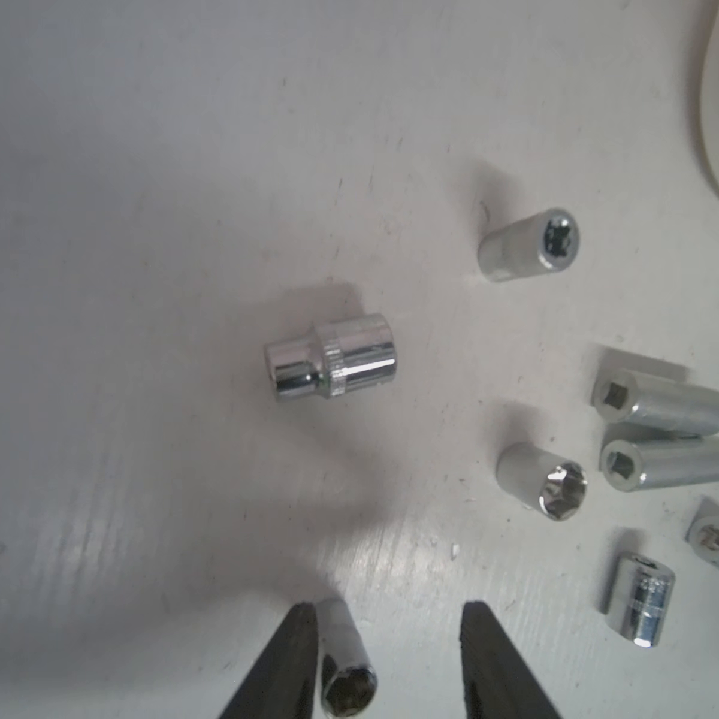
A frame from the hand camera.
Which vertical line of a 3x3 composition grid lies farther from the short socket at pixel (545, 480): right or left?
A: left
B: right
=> A
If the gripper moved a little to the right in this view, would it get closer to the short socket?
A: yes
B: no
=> A
